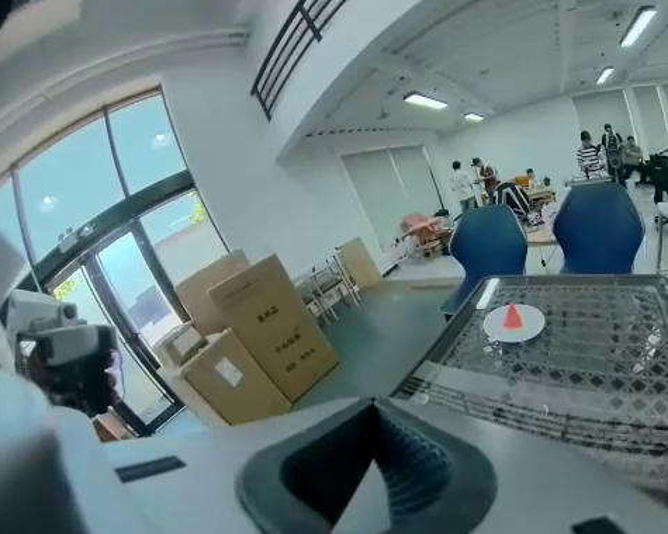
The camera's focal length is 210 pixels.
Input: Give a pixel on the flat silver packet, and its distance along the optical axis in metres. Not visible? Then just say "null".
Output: null
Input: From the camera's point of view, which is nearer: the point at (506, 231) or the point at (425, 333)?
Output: the point at (506, 231)
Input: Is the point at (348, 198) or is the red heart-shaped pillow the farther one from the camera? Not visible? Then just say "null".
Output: null
